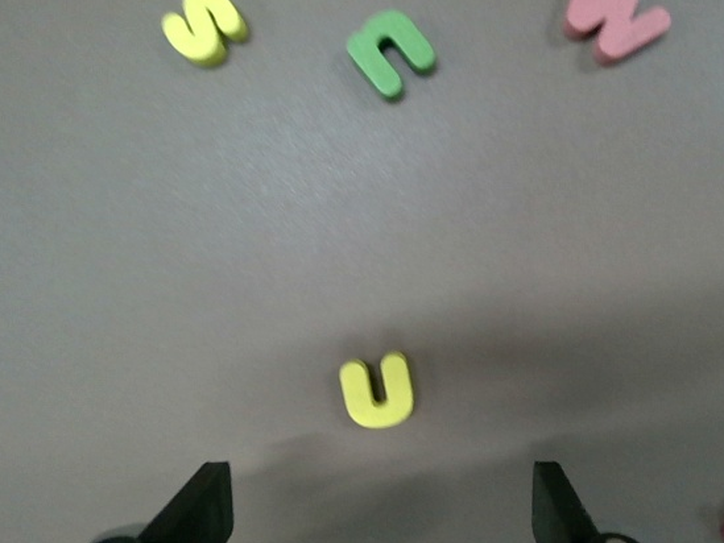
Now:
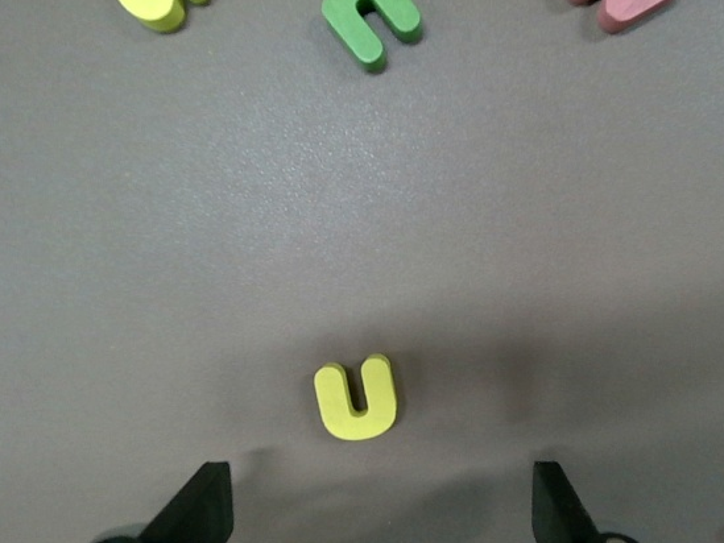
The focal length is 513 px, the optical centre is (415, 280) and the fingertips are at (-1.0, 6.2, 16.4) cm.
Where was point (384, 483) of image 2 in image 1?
[400, 466]
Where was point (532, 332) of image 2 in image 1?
[533, 333]
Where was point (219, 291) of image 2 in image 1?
[255, 296]
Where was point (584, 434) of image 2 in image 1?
[580, 423]
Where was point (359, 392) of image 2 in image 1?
[380, 385]
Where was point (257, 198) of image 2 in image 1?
[289, 213]
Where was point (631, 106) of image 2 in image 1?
[622, 131]
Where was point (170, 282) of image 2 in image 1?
[213, 288]
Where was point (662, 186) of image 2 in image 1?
[650, 203]
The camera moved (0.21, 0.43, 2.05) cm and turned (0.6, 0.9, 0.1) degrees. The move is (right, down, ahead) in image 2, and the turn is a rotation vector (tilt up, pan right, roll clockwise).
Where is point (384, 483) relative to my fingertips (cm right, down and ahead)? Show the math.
Same point in image 1: (400, 466)
Lens distortion: small, but the point shifts too little to triangulate reliably
Estimated depth ≈ 16.2 cm
Right of the camera = (x - centre x) × depth / focal length = (384 - 415) × 16.2 / 513 = -1.0 cm
Down from the camera = (y - centre y) × depth / focal length = (483 - 280) × 16.2 / 513 = 6.4 cm
From the fingertips = (right, down, depth) - fingertips = (-1.0, 6.4, 16.2) - (-1.0, 6.2, 16.4) = (0.0, 0.2, -0.2) cm
Would closing now pinch that exact spot? yes
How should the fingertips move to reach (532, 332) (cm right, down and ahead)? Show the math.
Same point in image 1: (533, 333)
Lens distortion: small
With the camera's turn undone = (533, 333) rotated by (-0.6, -0.9, -0.1) degrees = (525, 338)
Parallax in x = 525 - 532 = -7 px, too small to triangulate
Estimated depth ≈ 16.2 cm
Right of the camera = (x - centre x) × depth / focal length = (532 - 415) × 16.2 / 513 = 3.7 cm
Down from the camera = (y - centre y) × depth / focal length = (332 - 280) × 16.2 / 513 = 1.6 cm
From the fingertips = (right, down, depth) - fingertips = (3.7, 1.6, 16.2) - (-1.0, 6.2, 16.4) = (4.7, -4.6, -0.2) cm
Would closing now pinch that exact spot? no
